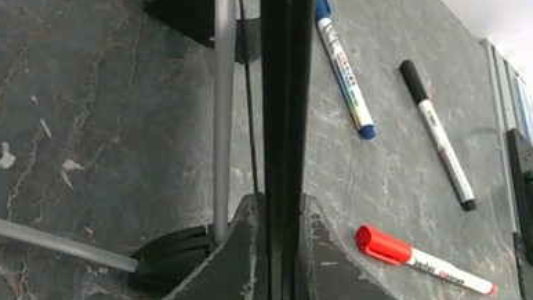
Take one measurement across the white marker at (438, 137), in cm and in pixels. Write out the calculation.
Physical span ≈ 14.0 cm
Endpoints: (404, 61), (472, 209)
Span in pixels = √((472 - 404)² + (209 - 61)²) = 163 px
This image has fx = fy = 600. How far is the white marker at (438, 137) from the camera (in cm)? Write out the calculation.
Depth = focal length × physical span / span in pixels = 600 × 14.0 / 163 = 51.5 cm
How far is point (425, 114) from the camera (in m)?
0.503
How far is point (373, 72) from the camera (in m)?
0.483
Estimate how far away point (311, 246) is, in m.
0.104
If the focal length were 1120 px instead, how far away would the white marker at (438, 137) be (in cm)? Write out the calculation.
Depth = focal length × physical span / span in pixels = 1120 × 14.0 / 163 = 96.2 cm
